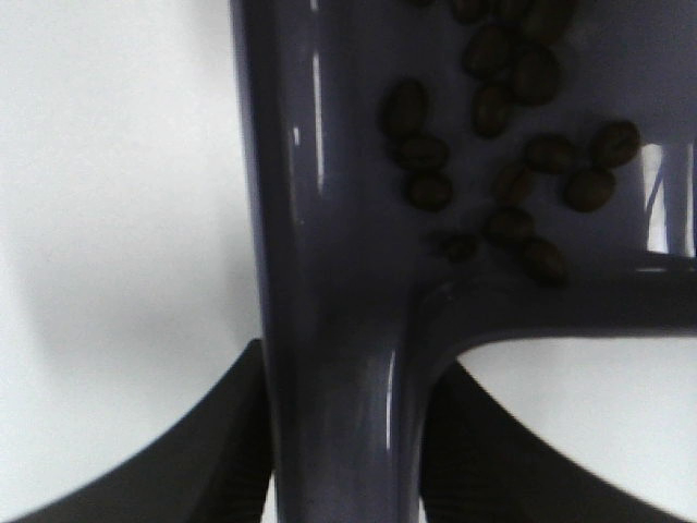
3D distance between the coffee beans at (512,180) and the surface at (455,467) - 6.3 centimetres.
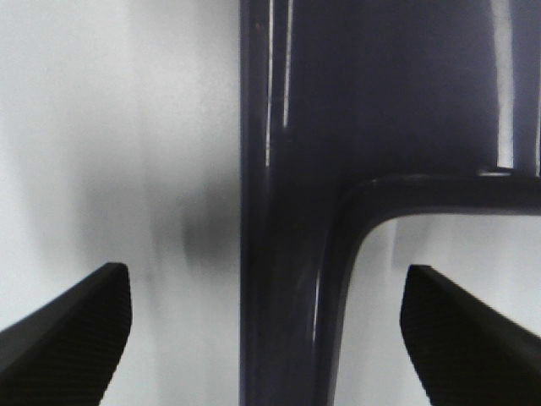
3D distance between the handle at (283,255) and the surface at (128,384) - 8.0 centimetres.
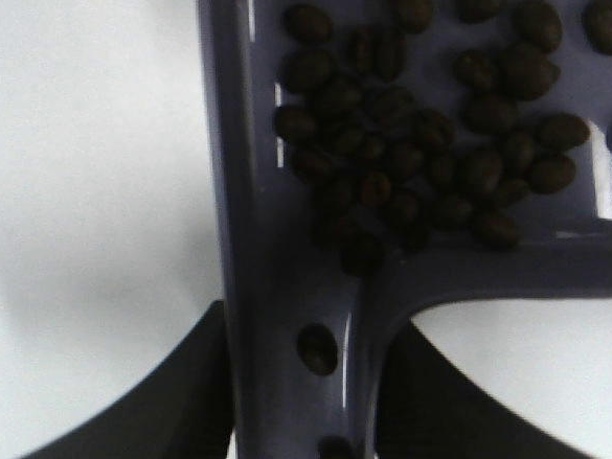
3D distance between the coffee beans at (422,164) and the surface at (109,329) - 9.1 centimetres.
